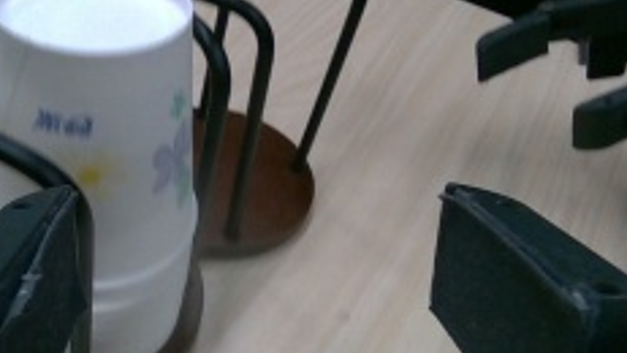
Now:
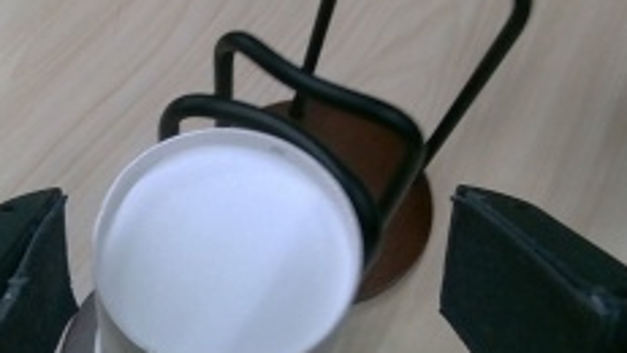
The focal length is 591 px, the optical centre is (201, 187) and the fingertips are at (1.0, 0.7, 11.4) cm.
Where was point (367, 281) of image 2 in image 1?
[236, 232]
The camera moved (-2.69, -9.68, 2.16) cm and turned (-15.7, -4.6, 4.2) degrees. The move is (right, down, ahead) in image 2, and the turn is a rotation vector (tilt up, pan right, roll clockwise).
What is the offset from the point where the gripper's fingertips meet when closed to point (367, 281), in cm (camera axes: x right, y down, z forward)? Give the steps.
Same point in image 1: (236, 232)
Lens distortion: small
With the camera's turn undone = (236, 232) rotated by (15.7, 4.6, -4.2) degrees = (282, 64)
Shift in y = 64 - 281 = -217 px
Pixels from centre = 64 - 187 = -123 px
Depth = (focal length * move down - pixels from centre * move ahead) / shift = (591 * (-9.68) - (-123) * 2.16) / (-217) = (-5720.88 - (-265.68)) / (-217) = -5455.2 / (-217) = 25.1 cm
Right of the camera = (x - centre x) * depth / focal length = (367 - 201) * 25.1 / 591 = 7.1 cm
Down from the camera = (y - centre y) * depth / focal length = (281 - 187) * 25.1 / 591 = 4.0 cm
Offset = (right, down, depth) - fingertips = (7.1, 4.0, 25.1) - (1.0, 0.7, 11.4) = (6.1, 3.3, 13.7) cm
Between the fingers? no
